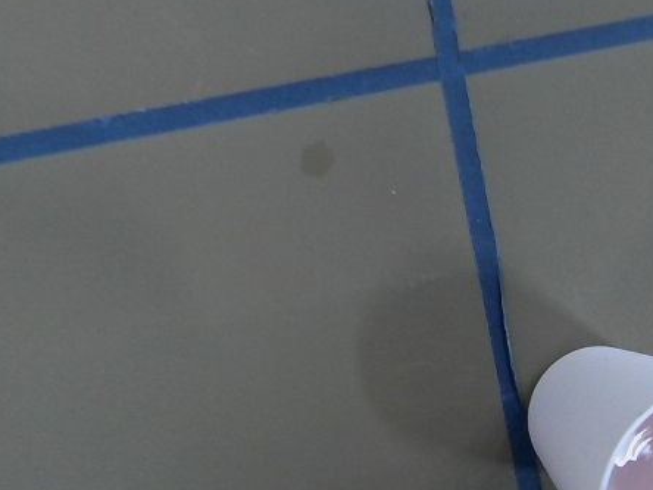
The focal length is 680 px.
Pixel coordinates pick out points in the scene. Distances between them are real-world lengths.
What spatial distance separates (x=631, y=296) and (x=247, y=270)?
6.24 inches

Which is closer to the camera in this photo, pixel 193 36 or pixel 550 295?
pixel 193 36

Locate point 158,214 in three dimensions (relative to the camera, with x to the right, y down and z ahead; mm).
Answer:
(-63, -12, 261)

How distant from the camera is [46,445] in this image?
26.5 centimetres

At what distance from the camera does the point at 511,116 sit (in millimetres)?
269

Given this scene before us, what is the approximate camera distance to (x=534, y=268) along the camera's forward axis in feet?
0.903

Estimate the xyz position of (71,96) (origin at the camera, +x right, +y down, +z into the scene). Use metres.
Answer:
(-0.093, -0.055, 0.255)

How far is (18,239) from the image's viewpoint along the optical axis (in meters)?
0.258

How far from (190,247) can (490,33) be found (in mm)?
144

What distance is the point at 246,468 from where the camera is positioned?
10.73 inches

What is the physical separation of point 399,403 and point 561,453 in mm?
67

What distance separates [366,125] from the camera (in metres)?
0.265

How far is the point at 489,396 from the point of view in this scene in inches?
10.96

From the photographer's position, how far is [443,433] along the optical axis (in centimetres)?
27.8

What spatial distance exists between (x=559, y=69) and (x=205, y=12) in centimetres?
14.1

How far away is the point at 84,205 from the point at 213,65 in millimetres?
71

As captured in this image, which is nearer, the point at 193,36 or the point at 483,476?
the point at 193,36

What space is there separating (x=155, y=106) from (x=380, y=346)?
12.6cm

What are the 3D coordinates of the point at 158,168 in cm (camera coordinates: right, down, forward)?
(-6.3, -2.9, 26.0)

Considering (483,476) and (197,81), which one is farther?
(483,476)

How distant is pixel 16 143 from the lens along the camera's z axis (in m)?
0.255
